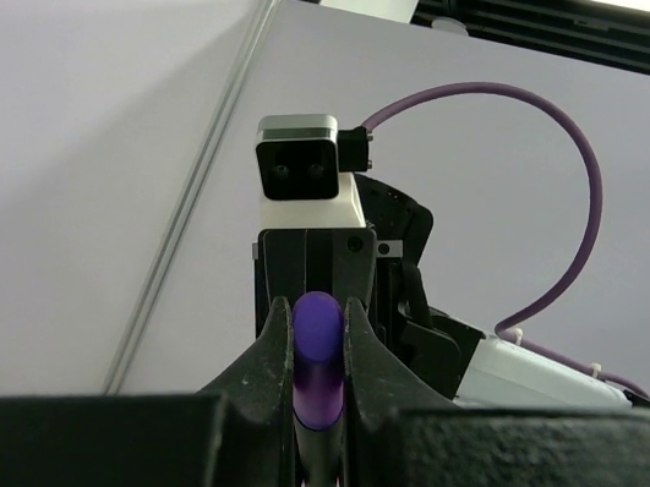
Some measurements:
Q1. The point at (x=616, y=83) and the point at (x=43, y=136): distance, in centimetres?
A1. ~86.4 centimetres.

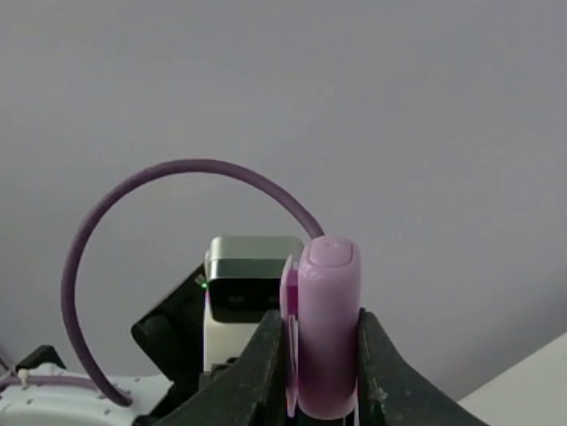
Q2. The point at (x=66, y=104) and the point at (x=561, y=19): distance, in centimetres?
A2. ~60.8 centimetres.

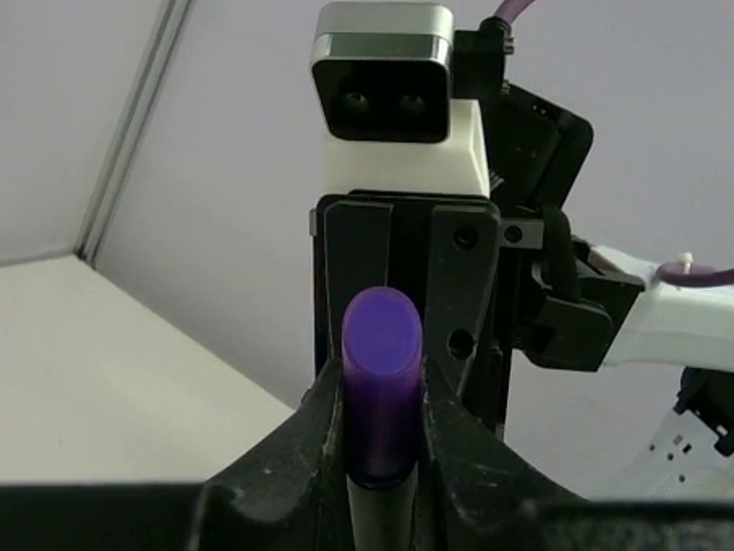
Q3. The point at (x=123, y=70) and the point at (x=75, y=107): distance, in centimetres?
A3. ~8.6 centimetres.

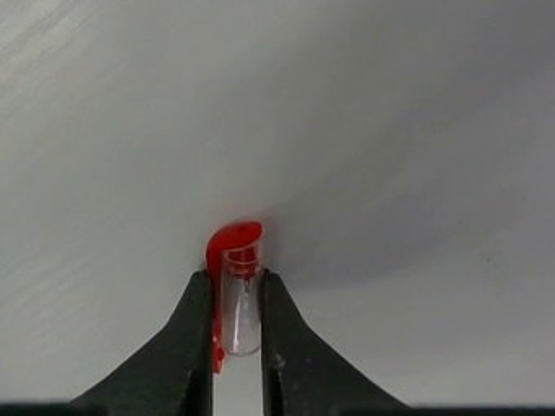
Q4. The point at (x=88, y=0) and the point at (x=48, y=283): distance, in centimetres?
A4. ~6.9 centimetres.

